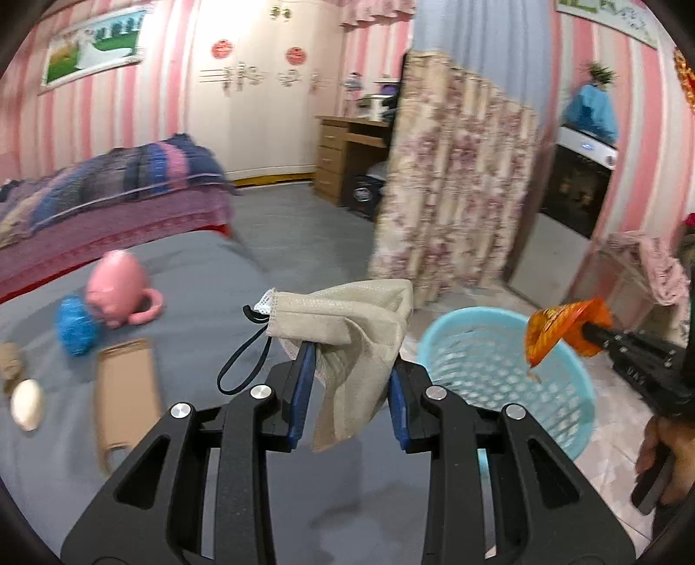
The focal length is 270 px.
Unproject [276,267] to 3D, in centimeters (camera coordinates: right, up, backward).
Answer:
(-34.7, 4.3, -128.6)

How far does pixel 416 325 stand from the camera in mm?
1049

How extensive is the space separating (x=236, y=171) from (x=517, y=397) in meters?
2.628

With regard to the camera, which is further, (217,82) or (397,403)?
(217,82)

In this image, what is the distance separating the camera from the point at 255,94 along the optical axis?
1.966 meters

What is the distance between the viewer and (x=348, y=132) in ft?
5.901

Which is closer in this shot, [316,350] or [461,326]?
[316,350]

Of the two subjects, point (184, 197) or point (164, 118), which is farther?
point (164, 118)

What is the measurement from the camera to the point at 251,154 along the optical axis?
2.274 metres

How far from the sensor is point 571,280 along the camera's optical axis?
1066 millimetres

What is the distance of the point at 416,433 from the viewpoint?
6.4 centimetres

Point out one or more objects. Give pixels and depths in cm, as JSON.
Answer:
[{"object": "grey bedcover", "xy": [196, 278], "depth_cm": 32.3}, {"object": "limp beige woven mask", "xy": [348, 317], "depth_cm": 10.7}]

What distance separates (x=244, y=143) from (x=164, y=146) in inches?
37.10

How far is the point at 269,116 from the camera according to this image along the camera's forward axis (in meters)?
2.172

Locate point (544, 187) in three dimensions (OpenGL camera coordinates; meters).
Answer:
(1.065, 0.483, -1.109)

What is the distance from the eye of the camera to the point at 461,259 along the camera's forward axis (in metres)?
1.074

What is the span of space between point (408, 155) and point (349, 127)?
1.323 metres

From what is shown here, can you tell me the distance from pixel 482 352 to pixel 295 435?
0.381 m
